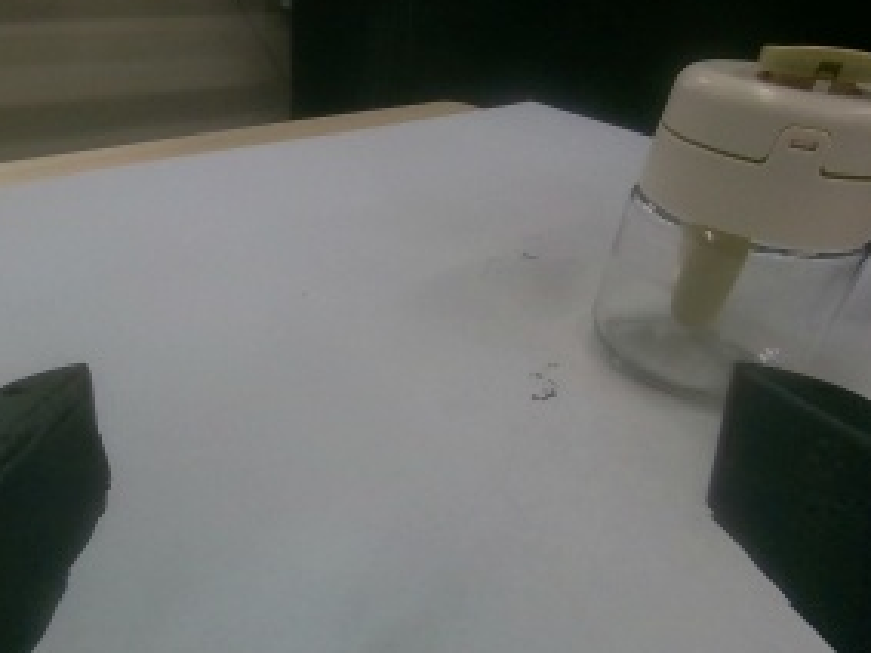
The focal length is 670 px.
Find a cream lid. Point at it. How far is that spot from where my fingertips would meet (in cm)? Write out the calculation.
Where the fingertips would meet: pixel (395, 392), depth ≈ 11.4 cm
Cream lid: pixel (789, 137), depth ≈ 21.3 cm
Ahead = object depth − fingertip depth = 21.3 − 11.4 = 9.9 cm
Right of the fingertips ≈ 13.5 cm
Down from the fingertips ≈ -7.5 cm
Total distance = √(ahead² + right² + down²) = √(9.9² + 13.5² + (-7.5)²) = 18.3 cm
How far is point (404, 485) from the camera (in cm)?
21.5
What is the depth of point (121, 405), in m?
0.23
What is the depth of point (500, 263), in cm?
35.9
